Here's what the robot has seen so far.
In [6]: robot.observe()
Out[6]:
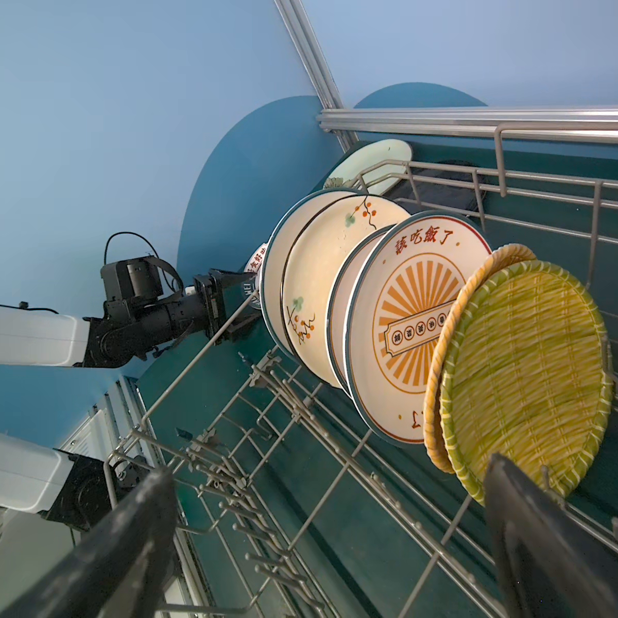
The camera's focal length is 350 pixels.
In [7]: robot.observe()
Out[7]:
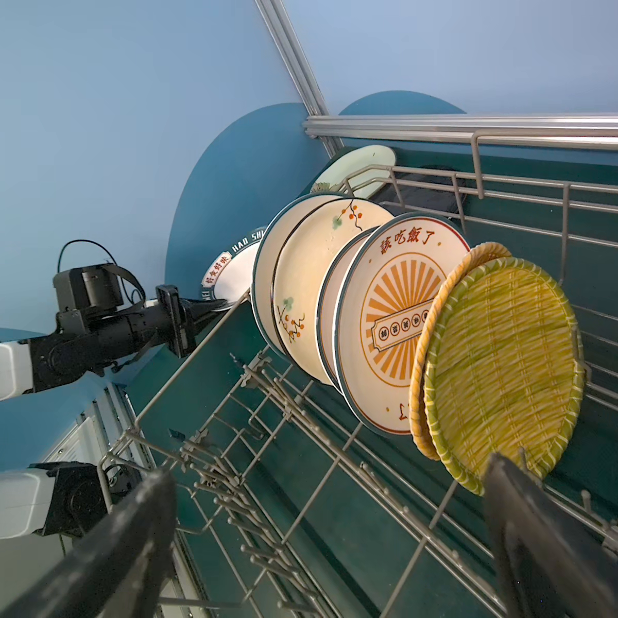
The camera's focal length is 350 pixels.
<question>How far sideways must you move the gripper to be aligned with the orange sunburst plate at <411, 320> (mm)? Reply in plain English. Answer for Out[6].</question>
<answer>I need to move sideways to line up with the orange sunburst plate at <411, 320>, and the move is 86 mm right.</answer>
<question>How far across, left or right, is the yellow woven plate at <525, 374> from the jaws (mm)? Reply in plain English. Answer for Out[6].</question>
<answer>The arm's lateral step to align the jaws with the yellow woven plate at <525, 374> is 165 mm right.</answer>
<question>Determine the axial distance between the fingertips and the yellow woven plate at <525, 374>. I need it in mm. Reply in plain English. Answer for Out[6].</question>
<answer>Projected onto the approach axis, the distance from the fingertips to the yellow woven plate at <525, 374> comes to 152 mm.</answer>
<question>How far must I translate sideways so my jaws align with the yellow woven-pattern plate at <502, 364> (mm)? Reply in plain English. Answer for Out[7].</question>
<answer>To be in line with the yellow woven-pattern plate at <502, 364>, the fingertips should slide 157 mm right.</answer>
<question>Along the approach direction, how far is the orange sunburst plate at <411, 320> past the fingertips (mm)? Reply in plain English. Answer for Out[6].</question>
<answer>For the fingertips to be even with the orange sunburst plate at <411, 320>, the arm must advance 206 mm.</answer>
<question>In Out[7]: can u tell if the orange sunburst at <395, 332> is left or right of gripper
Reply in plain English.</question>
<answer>In the photo, the orange sunburst at <395, 332> is found to the right of the gripper.</answer>
